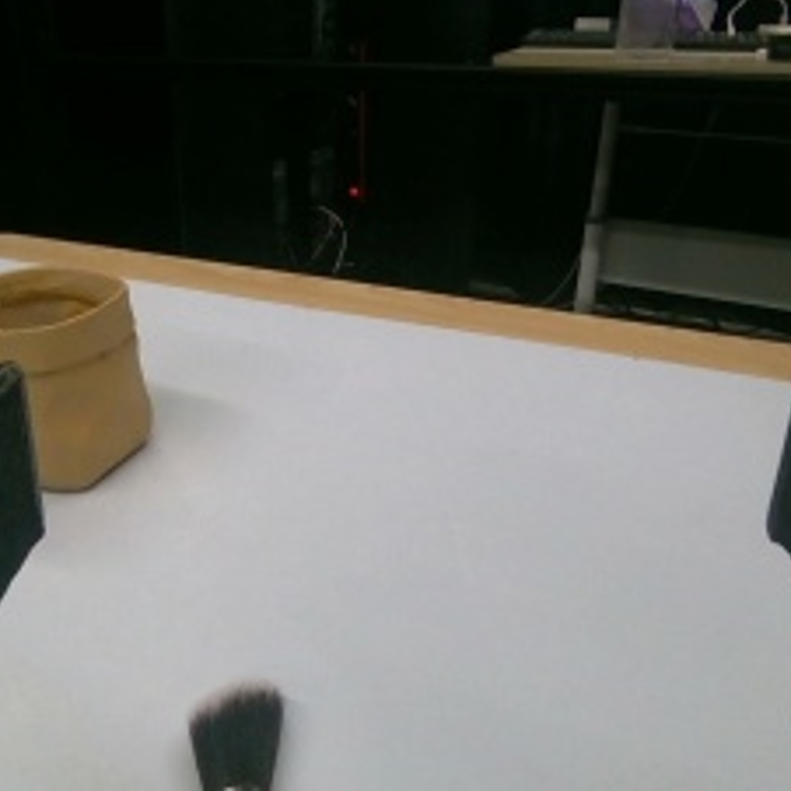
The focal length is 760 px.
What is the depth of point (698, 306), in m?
1.71
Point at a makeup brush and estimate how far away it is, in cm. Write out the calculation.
Position in the image: (236, 719)
Edge pixels: (190, 736), (278, 736)
Size in the image = 278 − 190 = 88 px
Actual size ≈ 2.4 cm
Distance from the camera = focal length × actual size ÷ size in the image = 760 × 2.4 ÷ 88 = 20.7 cm
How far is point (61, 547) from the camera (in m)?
0.29
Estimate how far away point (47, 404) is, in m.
0.30
